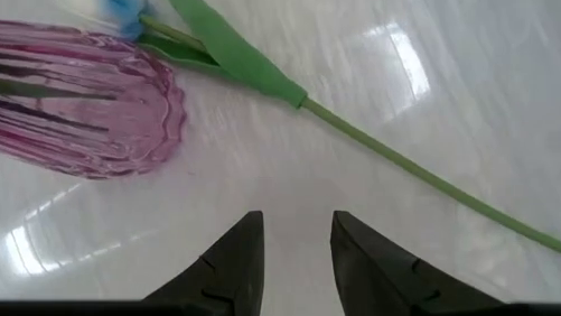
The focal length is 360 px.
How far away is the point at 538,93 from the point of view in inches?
6.03

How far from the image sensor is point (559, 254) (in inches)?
5.88

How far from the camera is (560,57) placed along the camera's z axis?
15.2 centimetres

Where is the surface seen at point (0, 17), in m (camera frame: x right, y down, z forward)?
(-0.166, -0.083, 0.205)

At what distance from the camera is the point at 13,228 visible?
0.20 metres

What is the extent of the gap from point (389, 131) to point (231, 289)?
123mm

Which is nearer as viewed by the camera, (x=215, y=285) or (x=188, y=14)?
(x=215, y=285)

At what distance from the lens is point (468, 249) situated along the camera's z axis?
0.15 m

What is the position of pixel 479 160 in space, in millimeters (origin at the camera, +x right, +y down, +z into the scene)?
(84, 1, 156)

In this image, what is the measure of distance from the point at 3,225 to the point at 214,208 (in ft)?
0.43

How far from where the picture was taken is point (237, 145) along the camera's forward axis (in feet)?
0.58

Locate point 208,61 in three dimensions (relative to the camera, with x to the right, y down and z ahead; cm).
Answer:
(-3.5, -4.7, 17.7)

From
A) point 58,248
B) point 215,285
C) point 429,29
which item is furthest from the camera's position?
point 58,248

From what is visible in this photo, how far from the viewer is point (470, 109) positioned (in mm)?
158

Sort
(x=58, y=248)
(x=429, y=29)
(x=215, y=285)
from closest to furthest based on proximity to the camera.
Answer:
(x=215, y=285) → (x=429, y=29) → (x=58, y=248)

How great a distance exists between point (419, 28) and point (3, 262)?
0.25 metres

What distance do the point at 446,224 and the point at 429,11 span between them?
0.09m

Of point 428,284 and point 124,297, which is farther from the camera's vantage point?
point 124,297

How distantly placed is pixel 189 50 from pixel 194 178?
64mm

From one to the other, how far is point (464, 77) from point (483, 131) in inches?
0.96

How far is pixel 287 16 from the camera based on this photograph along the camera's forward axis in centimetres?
17.4

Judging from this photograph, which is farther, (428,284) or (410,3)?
(410,3)

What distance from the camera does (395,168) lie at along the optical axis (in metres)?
0.16
